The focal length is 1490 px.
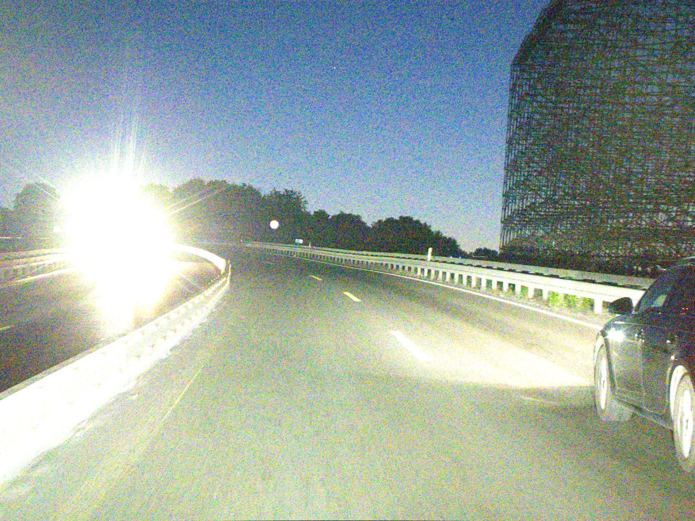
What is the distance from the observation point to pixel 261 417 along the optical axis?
1251cm

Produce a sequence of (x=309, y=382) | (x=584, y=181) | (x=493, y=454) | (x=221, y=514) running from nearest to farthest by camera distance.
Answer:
(x=221, y=514) → (x=493, y=454) → (x=309, y=382) → (x=584, y=181)

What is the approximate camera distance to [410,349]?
20.4 m

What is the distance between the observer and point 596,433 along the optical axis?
1180cm

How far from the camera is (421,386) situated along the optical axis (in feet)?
50.7

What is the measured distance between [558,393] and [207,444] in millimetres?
5178

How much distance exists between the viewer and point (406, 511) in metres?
8.29

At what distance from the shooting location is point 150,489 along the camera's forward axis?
9024 millimetres

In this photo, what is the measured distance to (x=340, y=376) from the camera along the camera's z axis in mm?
16267

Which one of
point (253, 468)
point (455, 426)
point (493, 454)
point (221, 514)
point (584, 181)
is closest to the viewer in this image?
point (221, 514)

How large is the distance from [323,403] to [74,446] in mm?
3285

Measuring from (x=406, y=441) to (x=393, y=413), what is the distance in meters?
1.77

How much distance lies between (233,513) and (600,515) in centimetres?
204

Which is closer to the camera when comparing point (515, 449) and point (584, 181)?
point (515, 449)

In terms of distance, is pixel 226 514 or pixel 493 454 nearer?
pixel 226 514

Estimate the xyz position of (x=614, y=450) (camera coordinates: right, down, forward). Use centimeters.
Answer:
(194, 138, 1084)

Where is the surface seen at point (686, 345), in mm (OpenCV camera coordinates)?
(2299, 571, 10114)

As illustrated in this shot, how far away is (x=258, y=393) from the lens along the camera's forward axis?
47.5ft

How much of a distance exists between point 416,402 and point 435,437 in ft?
7.81

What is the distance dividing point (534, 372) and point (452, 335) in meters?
6.32

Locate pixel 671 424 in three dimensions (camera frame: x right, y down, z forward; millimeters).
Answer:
(2315, 1164, 10646)

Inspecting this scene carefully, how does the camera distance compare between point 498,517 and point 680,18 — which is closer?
point 498,517

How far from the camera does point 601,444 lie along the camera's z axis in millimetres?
11181
